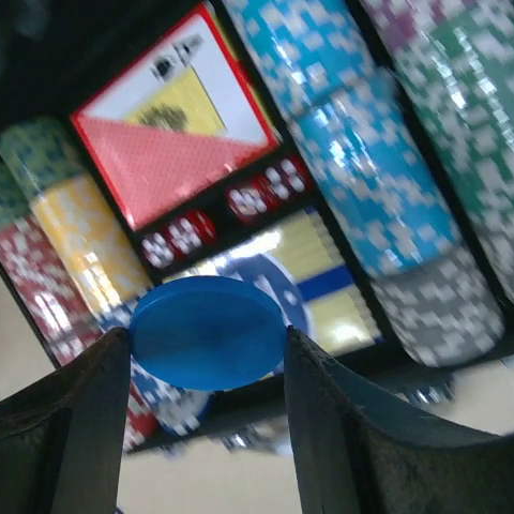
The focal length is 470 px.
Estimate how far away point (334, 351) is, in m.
0.216
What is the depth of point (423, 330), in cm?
17.7
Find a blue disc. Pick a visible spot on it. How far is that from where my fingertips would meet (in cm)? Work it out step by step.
Where the fingertips would meet: at (209, 345), depth ≈ 14.8 cm
Blue disc: at (208, 326), depth ≈ 13.8 cm
Ahead = object depth - fingertip depth = 13.8 - 14.8 = -1.0 cm
Right of the fingertips ≈ 0.0 cm
Down from the fingertips ≈ -0.8 cm
Total distance = √(ahead² + right² + down²) = √((-1.0)² + 0.0² + (-0.8)²) = 1.3 cm
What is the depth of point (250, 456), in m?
0.294
